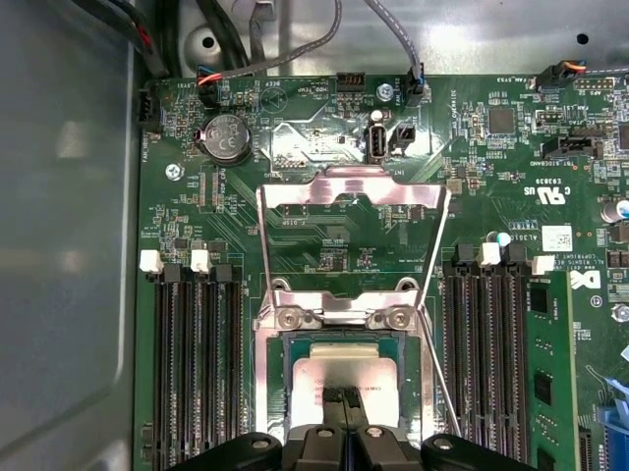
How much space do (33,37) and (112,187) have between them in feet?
0.189

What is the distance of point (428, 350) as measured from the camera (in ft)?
0.537

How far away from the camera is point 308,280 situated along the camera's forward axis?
0.169 meters

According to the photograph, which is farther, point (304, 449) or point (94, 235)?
point (94, 235)

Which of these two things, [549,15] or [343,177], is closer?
[343,177]

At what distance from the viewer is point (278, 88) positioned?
17.5cm

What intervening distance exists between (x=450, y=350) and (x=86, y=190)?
6.13 inches

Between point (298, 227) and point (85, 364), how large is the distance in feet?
0.315

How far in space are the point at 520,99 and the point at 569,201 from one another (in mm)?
51

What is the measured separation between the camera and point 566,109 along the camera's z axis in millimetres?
173

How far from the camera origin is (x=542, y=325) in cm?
15.0

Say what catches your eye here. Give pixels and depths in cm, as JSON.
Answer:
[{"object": "cpu cover", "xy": [350, 187], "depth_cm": 12.0}]

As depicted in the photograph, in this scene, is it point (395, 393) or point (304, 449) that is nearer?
point (304, 449)

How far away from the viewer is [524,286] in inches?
6.34

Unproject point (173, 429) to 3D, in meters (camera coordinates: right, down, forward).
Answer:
(-0.059, 0.080, 0.164)

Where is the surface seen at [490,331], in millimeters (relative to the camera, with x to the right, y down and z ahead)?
(75, 38, 163)

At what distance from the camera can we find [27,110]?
0.363 feet

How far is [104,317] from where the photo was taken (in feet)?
0.492
